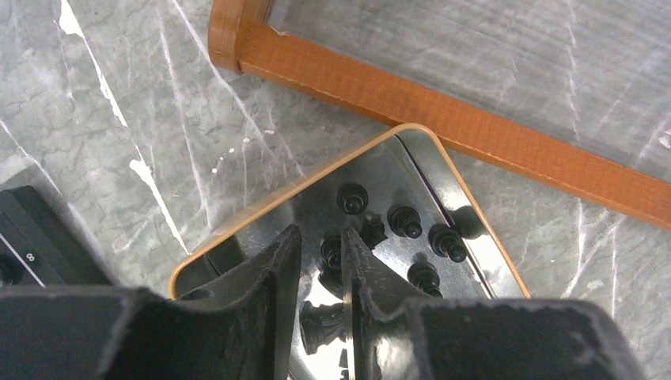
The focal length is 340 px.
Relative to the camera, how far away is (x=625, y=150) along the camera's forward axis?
18.2cm

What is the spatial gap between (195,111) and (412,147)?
0.353 feet

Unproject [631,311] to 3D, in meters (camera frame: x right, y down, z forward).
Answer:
(0.172, 0.069, 0.196)

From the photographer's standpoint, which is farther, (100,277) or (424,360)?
(100,277)

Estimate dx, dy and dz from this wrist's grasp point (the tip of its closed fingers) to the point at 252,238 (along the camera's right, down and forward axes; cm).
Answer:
(-3.2, 0.4, 0.8)

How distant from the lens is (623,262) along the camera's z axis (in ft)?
0.628

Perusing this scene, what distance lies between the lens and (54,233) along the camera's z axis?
6.23 inches

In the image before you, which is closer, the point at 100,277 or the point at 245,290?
the point at 245,290

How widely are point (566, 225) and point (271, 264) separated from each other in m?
0.170

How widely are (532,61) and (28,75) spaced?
245 mm

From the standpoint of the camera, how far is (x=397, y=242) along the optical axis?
0.176m

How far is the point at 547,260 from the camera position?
18.8cm

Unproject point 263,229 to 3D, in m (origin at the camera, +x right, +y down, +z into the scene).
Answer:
(-0.033, 0.018, 0.159)

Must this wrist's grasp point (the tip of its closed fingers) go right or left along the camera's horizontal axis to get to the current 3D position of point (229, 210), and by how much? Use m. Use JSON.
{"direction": "left", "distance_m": 0.047}

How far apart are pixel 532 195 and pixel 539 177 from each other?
0.094 feet

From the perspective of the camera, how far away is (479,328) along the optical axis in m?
0.032

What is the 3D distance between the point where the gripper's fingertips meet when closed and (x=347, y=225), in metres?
0.025

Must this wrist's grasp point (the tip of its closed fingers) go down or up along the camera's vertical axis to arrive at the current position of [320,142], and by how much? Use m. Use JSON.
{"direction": "up", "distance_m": 0.042}

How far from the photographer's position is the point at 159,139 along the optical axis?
0.544ft

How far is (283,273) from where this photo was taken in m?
0.101

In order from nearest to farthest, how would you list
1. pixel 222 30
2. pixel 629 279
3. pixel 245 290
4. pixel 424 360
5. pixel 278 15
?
pixel 424 360 → pixel 245 290 → pixel 222 30 → pixel 278 15 → pixel 629 279

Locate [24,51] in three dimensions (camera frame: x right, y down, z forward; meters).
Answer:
(-0.144, -0.065, 0.157)

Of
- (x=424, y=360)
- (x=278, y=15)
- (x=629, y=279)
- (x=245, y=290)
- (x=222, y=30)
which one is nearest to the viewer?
(x=424, y=360)

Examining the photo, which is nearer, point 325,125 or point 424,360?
point 424,360

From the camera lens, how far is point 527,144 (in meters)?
0.154

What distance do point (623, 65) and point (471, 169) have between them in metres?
0.096

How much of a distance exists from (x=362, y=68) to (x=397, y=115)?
0.025 metres
